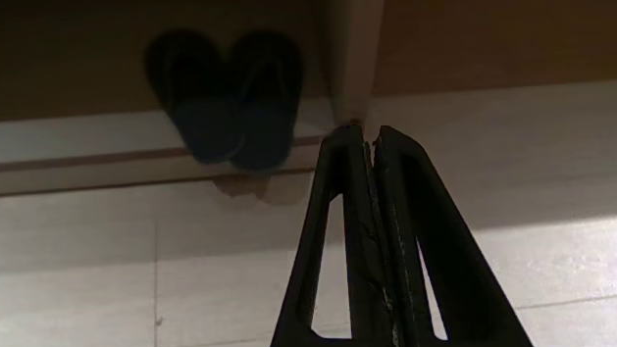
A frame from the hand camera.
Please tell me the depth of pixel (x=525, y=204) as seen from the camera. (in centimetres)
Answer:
90.3
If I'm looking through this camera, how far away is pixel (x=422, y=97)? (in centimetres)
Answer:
102.5
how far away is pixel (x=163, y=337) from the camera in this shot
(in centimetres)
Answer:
77.1
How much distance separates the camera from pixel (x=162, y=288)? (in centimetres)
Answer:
81.1
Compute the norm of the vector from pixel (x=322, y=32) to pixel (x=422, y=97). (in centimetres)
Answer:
20.6
